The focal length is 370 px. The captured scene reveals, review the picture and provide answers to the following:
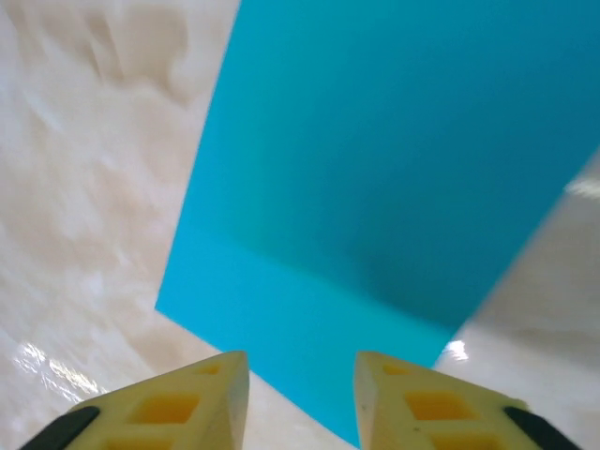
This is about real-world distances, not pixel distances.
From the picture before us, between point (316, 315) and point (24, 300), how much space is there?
14.6cm

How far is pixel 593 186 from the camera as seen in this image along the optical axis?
0.087 meters

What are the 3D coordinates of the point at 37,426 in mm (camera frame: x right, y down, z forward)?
(-146, 110, 203)

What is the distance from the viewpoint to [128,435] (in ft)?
0.188

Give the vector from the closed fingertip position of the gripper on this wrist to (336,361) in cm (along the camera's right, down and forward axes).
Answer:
(1.2, 1.0, 3.2)

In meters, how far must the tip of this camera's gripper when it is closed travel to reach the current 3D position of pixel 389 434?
0.035

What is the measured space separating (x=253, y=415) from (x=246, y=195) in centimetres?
8.9

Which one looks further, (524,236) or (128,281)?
(128,281)

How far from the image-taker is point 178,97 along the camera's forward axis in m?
0.117

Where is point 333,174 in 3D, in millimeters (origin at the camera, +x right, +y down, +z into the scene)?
(10, -16, 107)

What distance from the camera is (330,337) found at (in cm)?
12.3

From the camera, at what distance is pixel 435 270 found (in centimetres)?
10.5

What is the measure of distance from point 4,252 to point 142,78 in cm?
11.6

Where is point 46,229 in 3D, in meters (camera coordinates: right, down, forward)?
(-0.108, 0.000, 0.155)

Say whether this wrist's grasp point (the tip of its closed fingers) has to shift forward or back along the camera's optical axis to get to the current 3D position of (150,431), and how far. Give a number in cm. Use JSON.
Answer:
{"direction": "back", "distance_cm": 3.6}

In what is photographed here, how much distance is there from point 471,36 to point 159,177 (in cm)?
10.2

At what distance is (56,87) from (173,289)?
84 millimetres

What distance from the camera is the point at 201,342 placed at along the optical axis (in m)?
0.143

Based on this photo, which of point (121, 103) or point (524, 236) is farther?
point (121, 103)

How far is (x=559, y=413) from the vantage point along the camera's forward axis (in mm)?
105

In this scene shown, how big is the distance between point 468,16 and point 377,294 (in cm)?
7.7

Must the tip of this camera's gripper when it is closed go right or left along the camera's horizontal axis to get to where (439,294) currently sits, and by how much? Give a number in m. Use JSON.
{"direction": "right", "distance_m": 0.040}

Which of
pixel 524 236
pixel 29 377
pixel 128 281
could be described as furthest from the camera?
pixel 29 377

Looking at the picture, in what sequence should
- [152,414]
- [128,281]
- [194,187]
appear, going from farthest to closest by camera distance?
[128,281], [194,187], [152,414]

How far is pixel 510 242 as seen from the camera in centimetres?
9.7

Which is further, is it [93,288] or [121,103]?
[93,288]

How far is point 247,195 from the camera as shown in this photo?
11.8 cm
